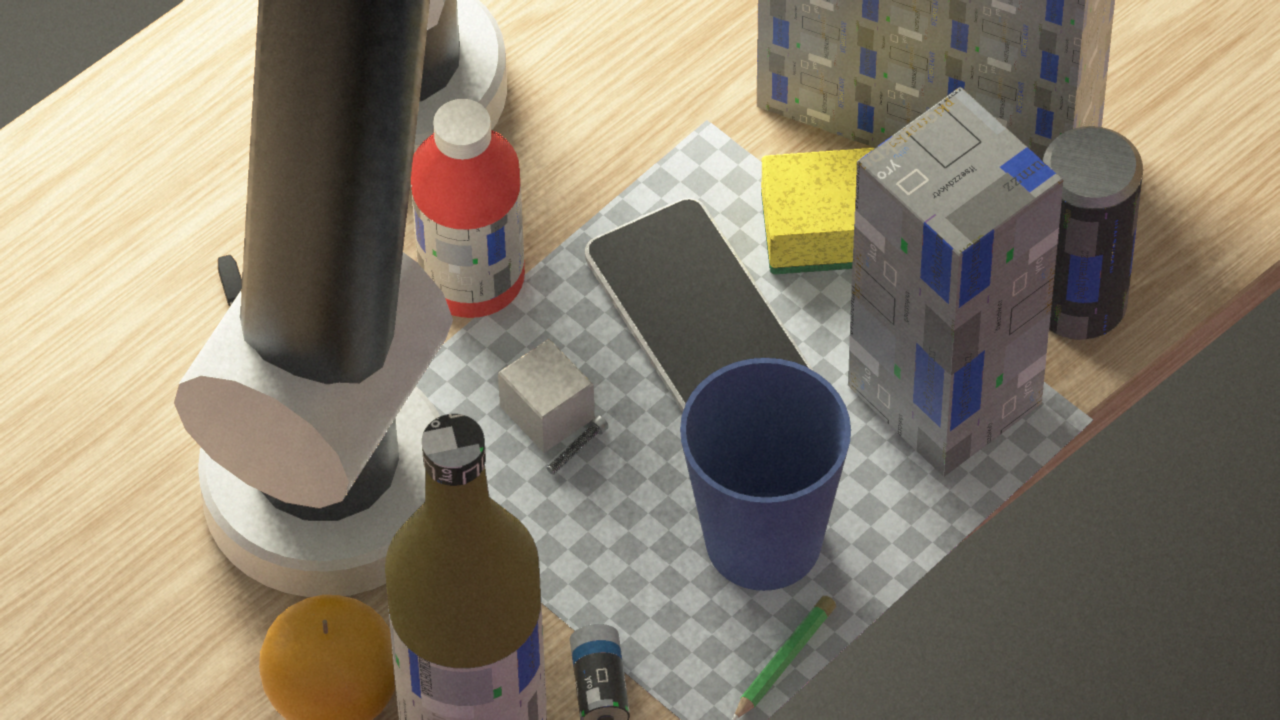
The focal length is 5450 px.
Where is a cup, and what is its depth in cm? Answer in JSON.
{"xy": [764, 467], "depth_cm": 289.7}
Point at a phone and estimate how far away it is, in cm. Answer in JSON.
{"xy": [687, 296], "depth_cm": 297.8}
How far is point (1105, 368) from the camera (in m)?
2.960
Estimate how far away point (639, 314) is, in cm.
297.2
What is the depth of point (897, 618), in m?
3.686
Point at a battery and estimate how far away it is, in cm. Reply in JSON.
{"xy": [599, 673], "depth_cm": 282.8}
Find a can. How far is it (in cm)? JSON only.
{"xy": [1094, 230], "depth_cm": 287.7}
